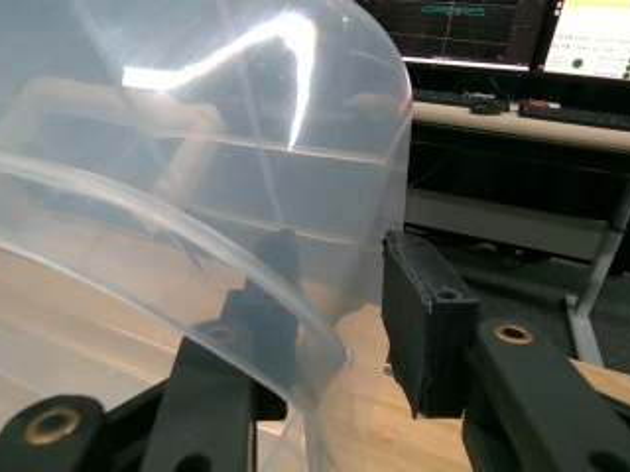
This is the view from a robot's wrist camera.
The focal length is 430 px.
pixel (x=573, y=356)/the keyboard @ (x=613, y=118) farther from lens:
pixel (x=573, y=356)
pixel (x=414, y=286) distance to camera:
0.08 m
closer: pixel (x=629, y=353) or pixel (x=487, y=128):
pixel (x=487, y=128)
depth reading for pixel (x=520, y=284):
1.86 m
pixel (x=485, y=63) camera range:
1.45 m
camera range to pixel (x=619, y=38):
1.29 m
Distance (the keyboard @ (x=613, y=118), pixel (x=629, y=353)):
0.84 m
